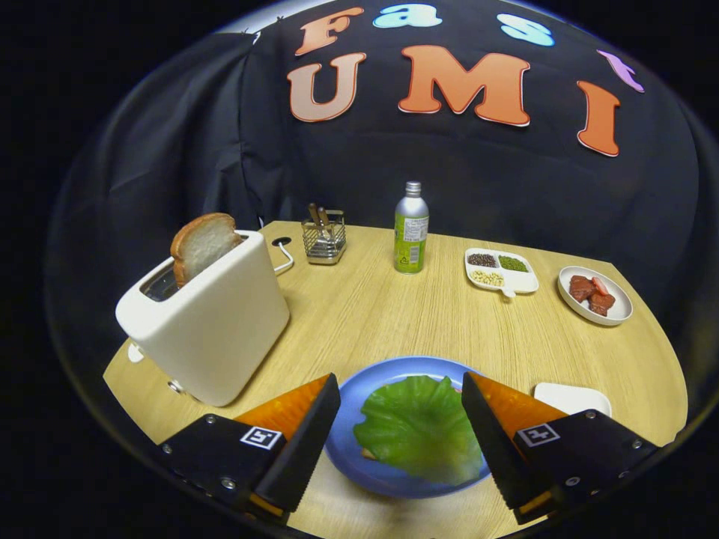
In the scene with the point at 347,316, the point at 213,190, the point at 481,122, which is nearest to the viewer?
the point at 347,316

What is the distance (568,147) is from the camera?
0.406m

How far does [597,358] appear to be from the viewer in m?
0.229

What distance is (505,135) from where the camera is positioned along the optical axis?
1.599 ft

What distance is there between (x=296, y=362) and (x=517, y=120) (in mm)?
798

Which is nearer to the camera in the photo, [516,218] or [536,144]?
[536,144]

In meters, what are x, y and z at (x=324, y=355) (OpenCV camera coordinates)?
(-0.052, 0.136, 0.323)

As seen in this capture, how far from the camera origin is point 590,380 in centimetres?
20.0

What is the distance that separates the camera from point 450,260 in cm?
54.8

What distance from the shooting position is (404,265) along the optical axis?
49.7cm

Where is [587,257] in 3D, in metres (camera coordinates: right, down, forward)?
(0.744, -0.057, 0.551)

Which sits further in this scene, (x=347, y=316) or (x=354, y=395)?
(x=347, y=316)

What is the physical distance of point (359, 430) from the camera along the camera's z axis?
0.651ft

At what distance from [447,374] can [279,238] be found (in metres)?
0.609

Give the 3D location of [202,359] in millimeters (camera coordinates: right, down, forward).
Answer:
(-172, 103, 204)

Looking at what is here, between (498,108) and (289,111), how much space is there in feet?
2.397

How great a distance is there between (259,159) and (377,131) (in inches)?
21.72

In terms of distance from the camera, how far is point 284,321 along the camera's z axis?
1.170 feet

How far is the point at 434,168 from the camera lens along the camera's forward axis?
0.640 metres

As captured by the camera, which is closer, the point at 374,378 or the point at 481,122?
the point at 374,378

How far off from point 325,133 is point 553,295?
871 millimetres

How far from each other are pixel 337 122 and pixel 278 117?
0.310 metres

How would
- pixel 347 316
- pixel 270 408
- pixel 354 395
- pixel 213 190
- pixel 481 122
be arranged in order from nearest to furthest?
pixel 270 408 → pixel 354 395 → pixel 347 316 → pixel 481 122 → pixel 213 190
